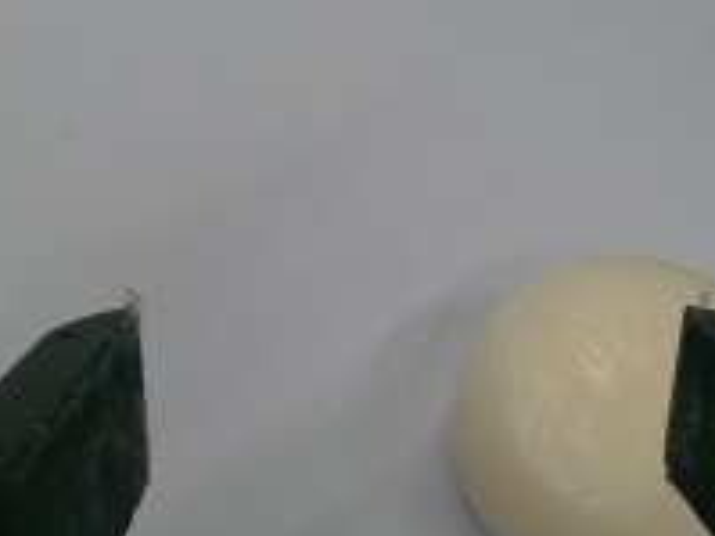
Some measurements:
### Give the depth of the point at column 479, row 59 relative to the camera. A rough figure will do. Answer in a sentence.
It's 252 mm away.

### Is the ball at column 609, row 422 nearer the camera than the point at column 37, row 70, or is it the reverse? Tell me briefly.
Looks like the ball at column 609, row 422.

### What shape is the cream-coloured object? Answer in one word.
Round

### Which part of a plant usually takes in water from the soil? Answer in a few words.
The roots

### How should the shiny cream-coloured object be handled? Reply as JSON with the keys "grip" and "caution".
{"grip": "centre the fingers on opposite sides and close gently", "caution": "its smooth surface may make it slip or roll"}

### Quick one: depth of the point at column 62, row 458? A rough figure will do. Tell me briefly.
About 72 mm.

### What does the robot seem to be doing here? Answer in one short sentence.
It seems to be moving its open gripper in to grasp a pale object.

